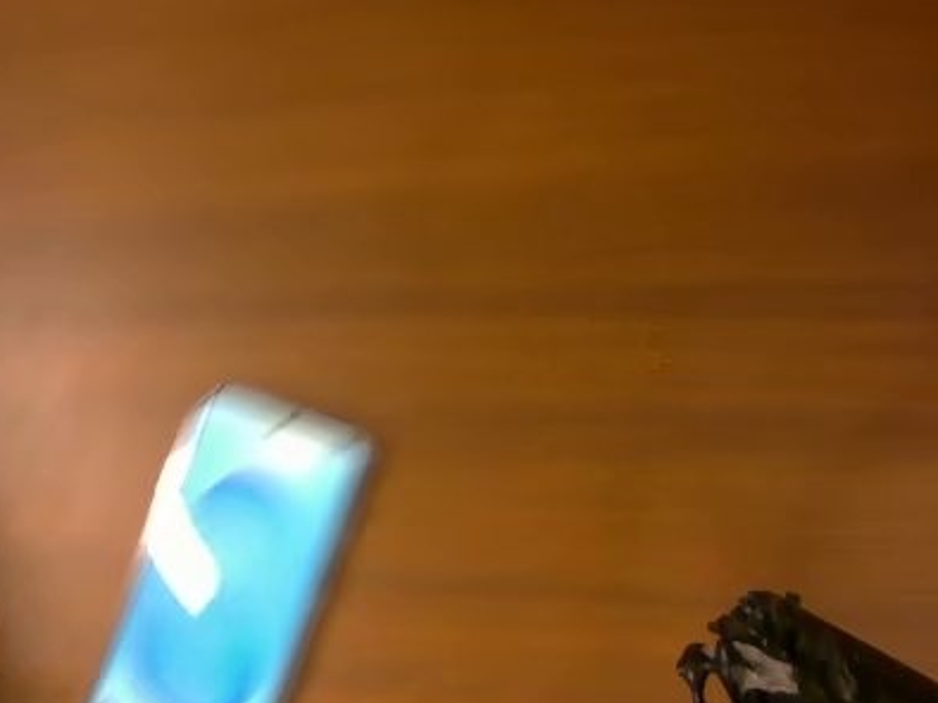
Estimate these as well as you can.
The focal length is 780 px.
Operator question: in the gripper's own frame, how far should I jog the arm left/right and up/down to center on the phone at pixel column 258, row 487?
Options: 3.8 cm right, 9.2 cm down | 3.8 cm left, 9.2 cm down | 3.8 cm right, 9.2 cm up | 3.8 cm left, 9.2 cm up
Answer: 3.8 cm left, 9.2 cm down
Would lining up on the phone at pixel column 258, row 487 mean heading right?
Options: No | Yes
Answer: No
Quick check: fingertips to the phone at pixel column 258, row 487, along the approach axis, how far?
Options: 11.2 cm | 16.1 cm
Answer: 16.1 cm
